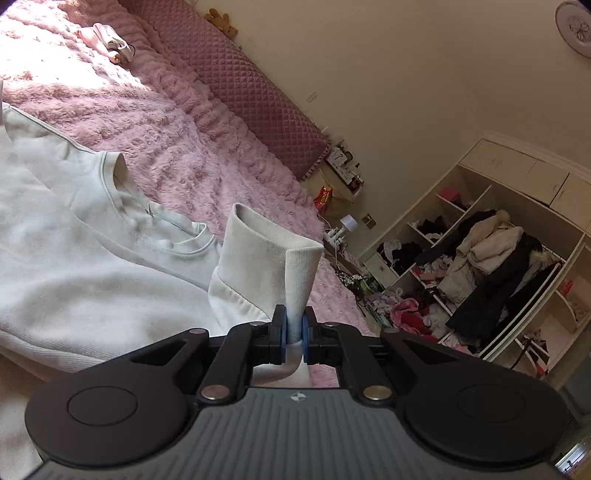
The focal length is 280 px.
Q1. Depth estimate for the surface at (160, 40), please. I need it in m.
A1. around 1.24 meters

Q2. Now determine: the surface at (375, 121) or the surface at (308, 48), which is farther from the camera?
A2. the surface at (375, 121)

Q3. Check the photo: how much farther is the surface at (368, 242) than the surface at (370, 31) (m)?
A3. around 1.09 meters

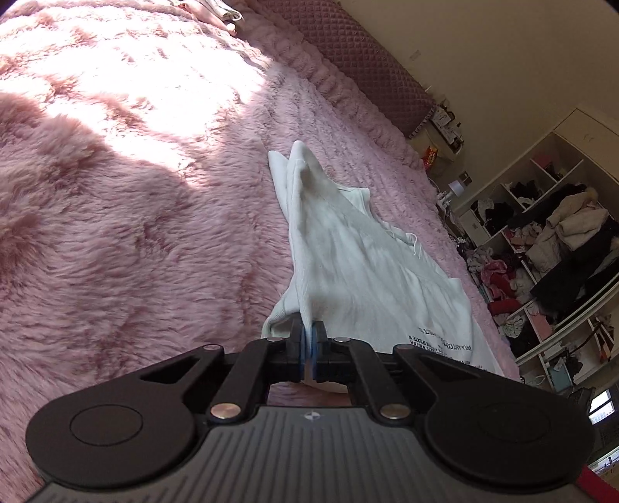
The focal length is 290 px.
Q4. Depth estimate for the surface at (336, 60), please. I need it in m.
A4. around 1.55 meters

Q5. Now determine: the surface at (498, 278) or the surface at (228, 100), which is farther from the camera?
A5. the surface at (498, 278)

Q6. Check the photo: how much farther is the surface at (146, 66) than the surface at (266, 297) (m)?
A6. around 0.05 meters

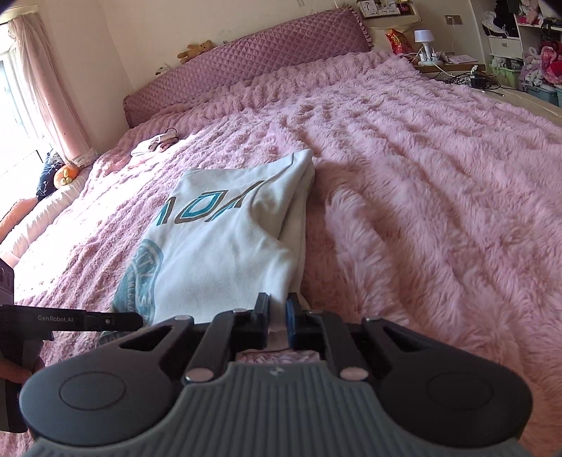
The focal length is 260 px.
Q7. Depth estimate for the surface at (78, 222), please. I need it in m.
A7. around 0.74 meters

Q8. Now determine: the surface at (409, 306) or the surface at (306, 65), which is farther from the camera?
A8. the surface at (306, 65)

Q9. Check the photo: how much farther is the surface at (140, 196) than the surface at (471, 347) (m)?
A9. around 0.54 meters

